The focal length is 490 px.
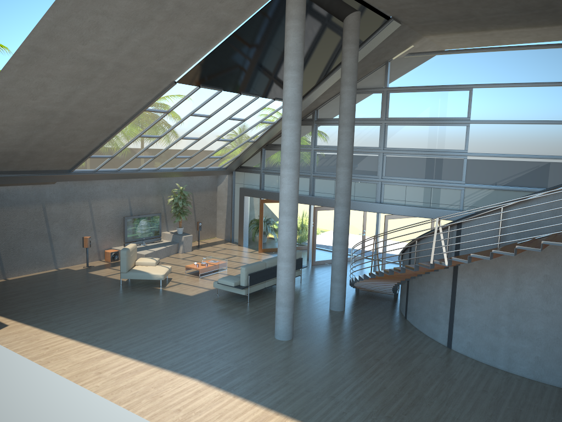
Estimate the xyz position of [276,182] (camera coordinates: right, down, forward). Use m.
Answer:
(-0.15, -1.05, 17.72)

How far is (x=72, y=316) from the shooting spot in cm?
1077

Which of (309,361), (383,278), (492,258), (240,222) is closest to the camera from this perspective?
(492,258)

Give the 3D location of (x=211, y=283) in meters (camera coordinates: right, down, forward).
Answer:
(-1.96, 2.04, 13.76)

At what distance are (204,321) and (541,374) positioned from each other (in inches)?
261

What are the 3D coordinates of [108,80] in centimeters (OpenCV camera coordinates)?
(-349, -264, 986)

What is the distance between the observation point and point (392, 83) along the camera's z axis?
14.6 m

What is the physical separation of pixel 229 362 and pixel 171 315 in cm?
280

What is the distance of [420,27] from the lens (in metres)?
12.8

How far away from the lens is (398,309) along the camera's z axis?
1203 cm

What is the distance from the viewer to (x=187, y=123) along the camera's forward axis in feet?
43.6

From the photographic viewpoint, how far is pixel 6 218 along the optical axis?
13334mm

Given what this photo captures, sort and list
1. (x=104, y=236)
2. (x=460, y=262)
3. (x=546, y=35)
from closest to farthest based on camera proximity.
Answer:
(x=460, y=262) < (x=546, y=35) < (x=104, y=236)

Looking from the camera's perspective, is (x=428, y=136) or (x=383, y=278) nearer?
(x=383, y=278)

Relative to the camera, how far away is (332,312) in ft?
38.3

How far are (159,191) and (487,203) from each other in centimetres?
1099

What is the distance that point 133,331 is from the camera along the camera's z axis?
10052 mm

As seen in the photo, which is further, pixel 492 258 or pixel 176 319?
pixel 176 319

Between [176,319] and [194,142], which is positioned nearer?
[176,319]

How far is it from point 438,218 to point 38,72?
7.50m

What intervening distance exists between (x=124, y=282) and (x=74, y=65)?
658 centimetres

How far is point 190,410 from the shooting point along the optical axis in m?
7.14

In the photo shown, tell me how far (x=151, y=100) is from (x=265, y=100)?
3.62 m
